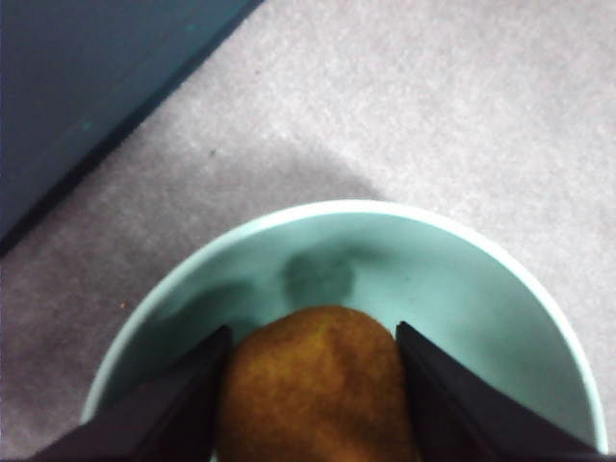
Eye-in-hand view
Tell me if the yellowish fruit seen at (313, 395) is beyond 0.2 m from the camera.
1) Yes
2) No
2
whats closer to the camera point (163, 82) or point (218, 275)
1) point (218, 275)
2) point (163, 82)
1
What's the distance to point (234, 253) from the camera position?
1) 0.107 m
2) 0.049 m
1
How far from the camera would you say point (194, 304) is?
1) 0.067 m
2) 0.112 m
2
